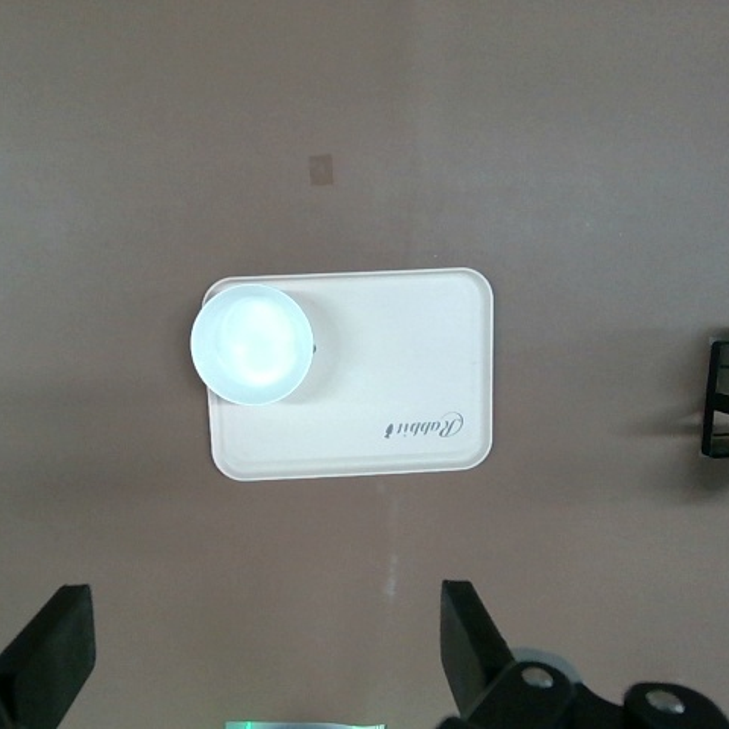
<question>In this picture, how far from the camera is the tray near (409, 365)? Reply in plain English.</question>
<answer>Depth: 63.5 cm.</answer>
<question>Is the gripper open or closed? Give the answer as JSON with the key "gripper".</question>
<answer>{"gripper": "open"}</answer>
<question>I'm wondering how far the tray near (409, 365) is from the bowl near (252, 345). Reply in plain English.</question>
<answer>Close to 16.9 cm.</answer>
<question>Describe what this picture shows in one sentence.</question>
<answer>Seen from above, a round, pale object with a bright glare sits on one end of a rounded rectangular tray on a plain brownish-grey surface, with black gripper fingers at the bottom corners and part of a black object at the right edge.</answer>
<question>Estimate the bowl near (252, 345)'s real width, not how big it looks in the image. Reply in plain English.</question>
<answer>My estimate is 12.2 cm.</answer>
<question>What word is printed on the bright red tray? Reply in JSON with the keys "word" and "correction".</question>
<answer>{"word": "Rabbit", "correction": "The tray is white, not bright red."}</answer>
